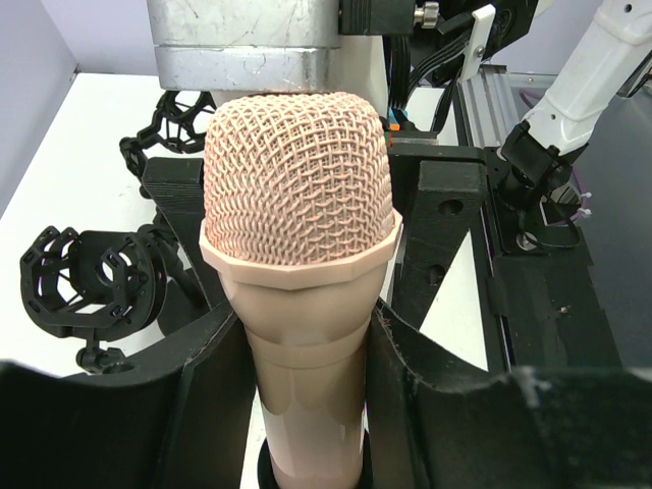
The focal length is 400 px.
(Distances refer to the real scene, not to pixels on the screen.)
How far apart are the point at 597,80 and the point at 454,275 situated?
276 mm

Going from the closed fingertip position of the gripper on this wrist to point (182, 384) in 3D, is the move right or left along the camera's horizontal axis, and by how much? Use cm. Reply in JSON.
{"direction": "left", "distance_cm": 1.8}

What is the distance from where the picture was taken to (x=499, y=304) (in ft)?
1.760

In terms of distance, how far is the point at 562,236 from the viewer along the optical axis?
0.577 m

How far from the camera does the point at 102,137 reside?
26.50 inches

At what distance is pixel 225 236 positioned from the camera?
87 millimetres

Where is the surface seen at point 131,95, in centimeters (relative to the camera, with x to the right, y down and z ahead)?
(-35.0, -28.0, 72.3)

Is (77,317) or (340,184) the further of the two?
(77,317)

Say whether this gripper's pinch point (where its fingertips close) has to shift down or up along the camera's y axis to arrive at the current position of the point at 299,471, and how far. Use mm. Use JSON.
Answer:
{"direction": "down", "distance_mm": 59}

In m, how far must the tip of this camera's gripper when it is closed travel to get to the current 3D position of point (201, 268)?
0.048

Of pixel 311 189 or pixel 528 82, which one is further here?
pixel 528 82

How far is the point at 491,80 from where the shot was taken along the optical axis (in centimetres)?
75.0

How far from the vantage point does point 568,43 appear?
71.2cm

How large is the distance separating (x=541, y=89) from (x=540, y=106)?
345 mm

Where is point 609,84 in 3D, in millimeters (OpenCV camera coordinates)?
(286, -165, 396)

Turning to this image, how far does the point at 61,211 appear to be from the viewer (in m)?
0.601

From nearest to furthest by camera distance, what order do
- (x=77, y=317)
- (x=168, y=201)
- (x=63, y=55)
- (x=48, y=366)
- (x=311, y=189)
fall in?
1. (x=311, y=189)
2. (x=168, y=201)
3. (x=77, y=317)
4. (x=48, y=366)
5. (x=63, y=55)

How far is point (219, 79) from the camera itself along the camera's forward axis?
3.58 inches

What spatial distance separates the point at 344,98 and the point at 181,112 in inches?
14.34

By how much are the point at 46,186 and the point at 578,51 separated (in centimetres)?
73.5

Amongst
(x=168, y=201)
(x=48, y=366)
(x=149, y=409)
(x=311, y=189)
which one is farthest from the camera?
(x=48, y=366)

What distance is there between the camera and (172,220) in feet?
0.490

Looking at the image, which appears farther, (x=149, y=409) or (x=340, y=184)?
(x=340, y=184)

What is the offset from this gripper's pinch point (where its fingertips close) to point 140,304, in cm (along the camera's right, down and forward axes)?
(-13.5, 2.5, 15.4)

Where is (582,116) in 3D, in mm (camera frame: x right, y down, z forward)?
(280, -143, 429)

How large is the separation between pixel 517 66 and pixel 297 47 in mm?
825

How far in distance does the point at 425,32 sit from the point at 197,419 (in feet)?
0.655
